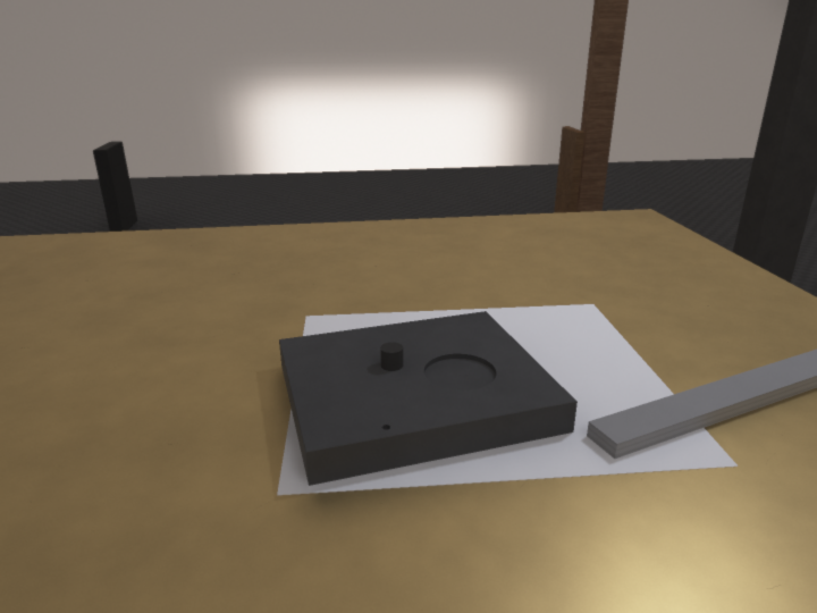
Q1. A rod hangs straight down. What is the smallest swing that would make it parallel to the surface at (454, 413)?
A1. 90 deg.

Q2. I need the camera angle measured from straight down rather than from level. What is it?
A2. 66 deg.

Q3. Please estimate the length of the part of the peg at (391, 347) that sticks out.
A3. 0.6 inches.

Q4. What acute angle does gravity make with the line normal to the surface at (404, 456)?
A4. 90 deg.

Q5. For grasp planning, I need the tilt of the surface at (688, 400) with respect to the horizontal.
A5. 0 deg.

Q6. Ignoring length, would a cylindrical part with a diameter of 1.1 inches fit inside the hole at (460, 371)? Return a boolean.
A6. True

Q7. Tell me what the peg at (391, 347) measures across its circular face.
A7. 0.6 inches.

